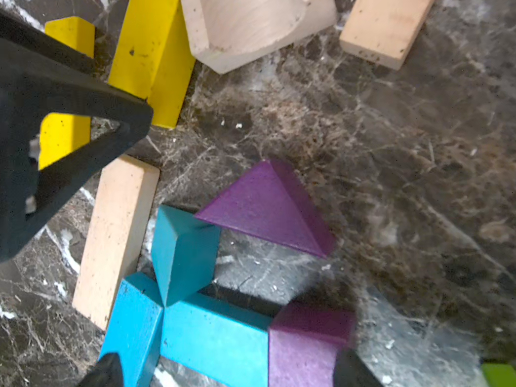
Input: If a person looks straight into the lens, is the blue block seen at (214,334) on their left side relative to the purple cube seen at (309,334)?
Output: no
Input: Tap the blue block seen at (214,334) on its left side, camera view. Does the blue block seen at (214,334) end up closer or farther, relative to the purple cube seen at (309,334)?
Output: closer
